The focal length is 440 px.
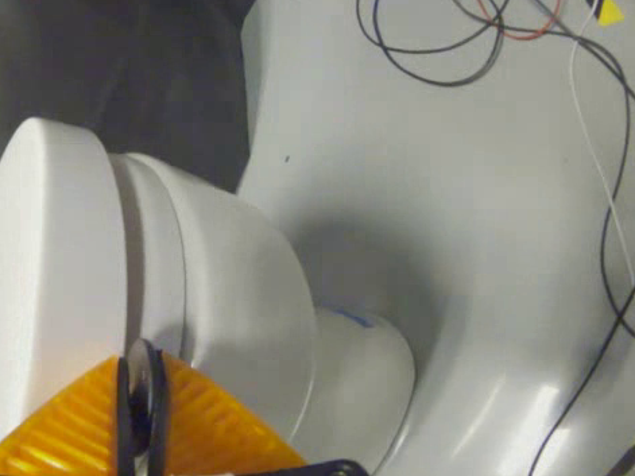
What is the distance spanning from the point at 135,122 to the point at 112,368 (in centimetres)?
64.1

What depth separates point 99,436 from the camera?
0.087 m

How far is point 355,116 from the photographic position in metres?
0.720

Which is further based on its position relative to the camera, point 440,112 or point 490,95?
point 440,112

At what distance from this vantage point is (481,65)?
552mm

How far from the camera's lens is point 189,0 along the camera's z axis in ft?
2.341

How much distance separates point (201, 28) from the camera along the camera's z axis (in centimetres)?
74.2

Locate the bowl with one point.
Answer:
(243, 298)

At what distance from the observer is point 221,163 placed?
2.648ft

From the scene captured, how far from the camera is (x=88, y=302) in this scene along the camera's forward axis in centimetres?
12.7

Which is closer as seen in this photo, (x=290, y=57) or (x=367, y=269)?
(x=367, y=269)

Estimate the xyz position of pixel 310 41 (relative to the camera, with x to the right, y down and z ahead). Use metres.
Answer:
(0.016, -0.501, 0.923)

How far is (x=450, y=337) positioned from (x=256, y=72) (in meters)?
0.832

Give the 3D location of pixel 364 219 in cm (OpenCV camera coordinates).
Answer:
(6.7, -2.8, 62.1)

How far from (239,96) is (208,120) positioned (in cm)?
11.0

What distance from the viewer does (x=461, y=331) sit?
46.1 centimetres

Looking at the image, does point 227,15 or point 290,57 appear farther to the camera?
point 290,57

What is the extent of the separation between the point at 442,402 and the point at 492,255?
181mm
